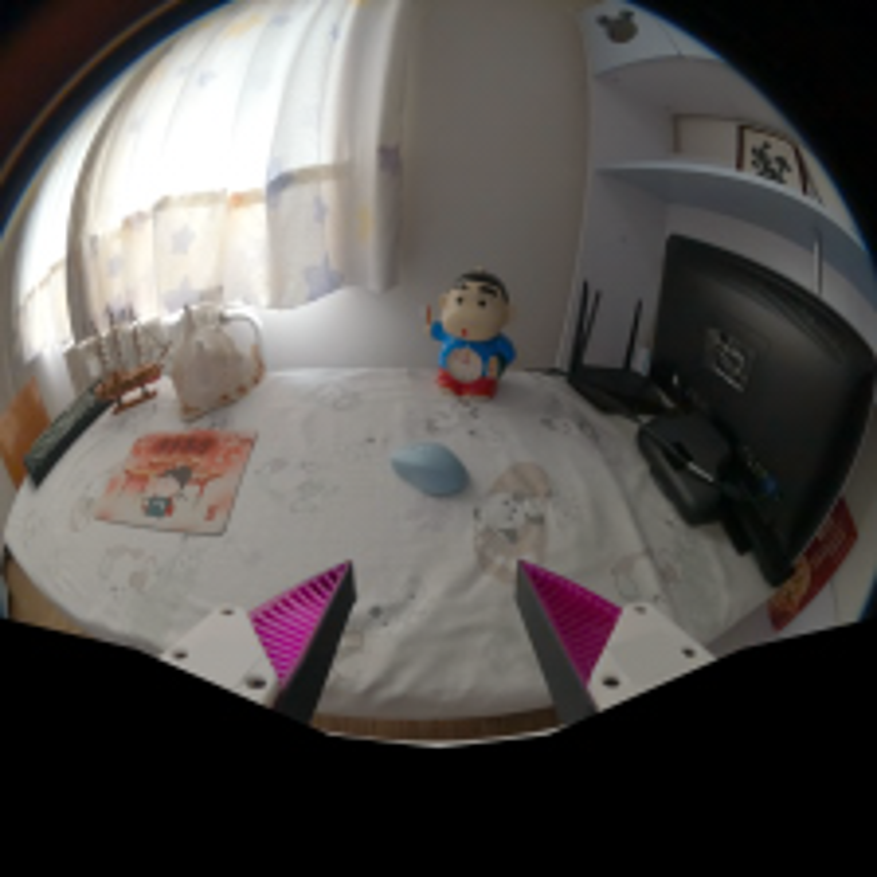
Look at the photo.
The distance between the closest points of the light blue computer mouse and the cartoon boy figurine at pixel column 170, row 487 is 11 in.
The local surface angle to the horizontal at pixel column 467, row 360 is 90°.
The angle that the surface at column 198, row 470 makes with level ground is 2°.
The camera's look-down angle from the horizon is 37°.
